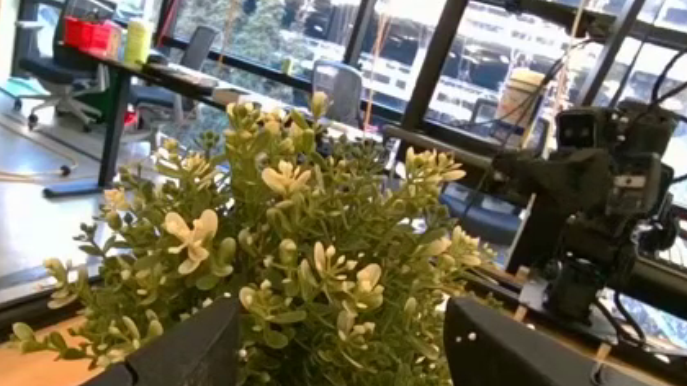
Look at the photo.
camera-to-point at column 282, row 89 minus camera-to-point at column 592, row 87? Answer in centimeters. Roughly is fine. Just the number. 292
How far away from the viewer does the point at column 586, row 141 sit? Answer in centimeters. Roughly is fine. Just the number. 62
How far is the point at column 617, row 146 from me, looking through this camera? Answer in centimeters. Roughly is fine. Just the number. 63
